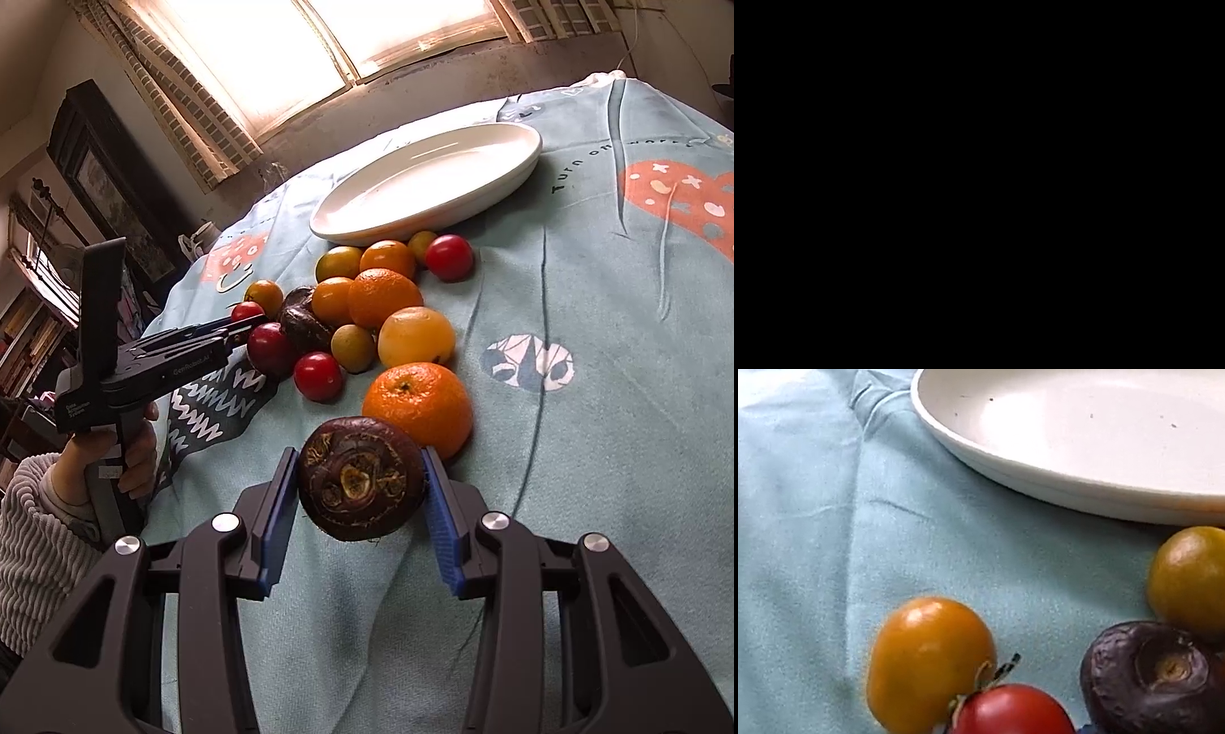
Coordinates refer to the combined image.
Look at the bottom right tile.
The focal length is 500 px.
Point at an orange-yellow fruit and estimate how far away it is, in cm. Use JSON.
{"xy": [928, 665], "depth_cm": 13.1}
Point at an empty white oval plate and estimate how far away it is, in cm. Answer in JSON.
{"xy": [1135, 422], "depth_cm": 26.9}
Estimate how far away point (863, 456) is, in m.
0.251
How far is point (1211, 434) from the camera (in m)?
0.260
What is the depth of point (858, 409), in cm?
28.6
